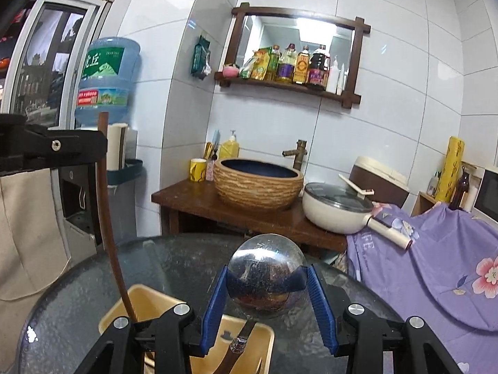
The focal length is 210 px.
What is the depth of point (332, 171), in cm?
108.2
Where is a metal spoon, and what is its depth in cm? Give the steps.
Location: (264, 253)
Edges: (263, 310), (269, 234)
Apparent span = √((269 − 263)² + (310 − 234)²) = 76 px
Real span ≈ 4.4 cm
Distance = focal length × real span ÷ apparent span = 210 × 4.4 ÷ 76 = 12.2 cm
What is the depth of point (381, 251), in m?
0.660
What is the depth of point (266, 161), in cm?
112.7
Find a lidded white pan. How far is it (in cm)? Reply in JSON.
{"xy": [337, 208], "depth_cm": 68.5}
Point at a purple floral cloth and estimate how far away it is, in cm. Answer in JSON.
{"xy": [440, 260], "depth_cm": 57.8}
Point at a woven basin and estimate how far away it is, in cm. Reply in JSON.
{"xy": [259, 184], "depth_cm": 73.1}
